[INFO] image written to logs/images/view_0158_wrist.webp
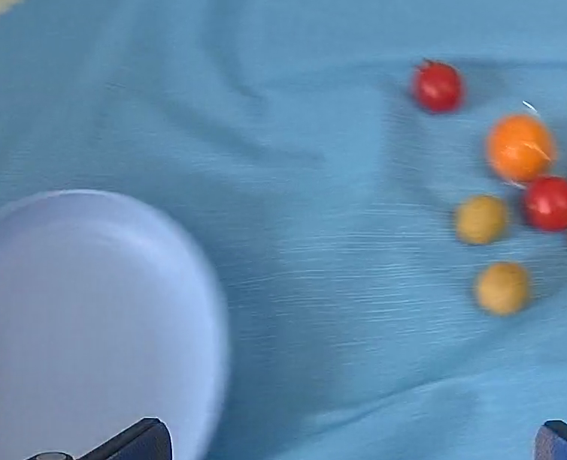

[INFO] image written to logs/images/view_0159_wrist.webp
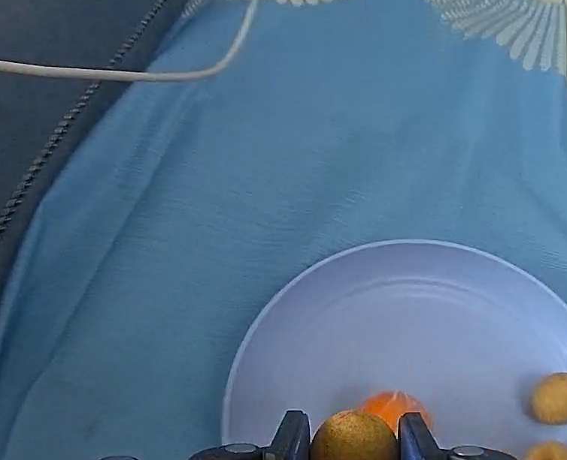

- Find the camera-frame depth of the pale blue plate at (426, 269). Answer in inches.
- roughly 11.1 in
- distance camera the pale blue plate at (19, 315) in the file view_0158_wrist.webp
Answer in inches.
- roughly 11.2 in
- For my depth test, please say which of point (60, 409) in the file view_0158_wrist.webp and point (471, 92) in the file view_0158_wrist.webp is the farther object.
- point (471, 92) in the file view_0158_wrist.webp
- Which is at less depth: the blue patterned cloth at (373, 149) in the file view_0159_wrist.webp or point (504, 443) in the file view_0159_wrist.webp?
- point (504, 443) in the file view_0159_wrist.webp
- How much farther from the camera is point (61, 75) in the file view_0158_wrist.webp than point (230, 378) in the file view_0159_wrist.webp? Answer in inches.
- 5.7 in
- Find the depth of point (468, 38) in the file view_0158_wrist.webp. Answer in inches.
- roughly 14.1 in
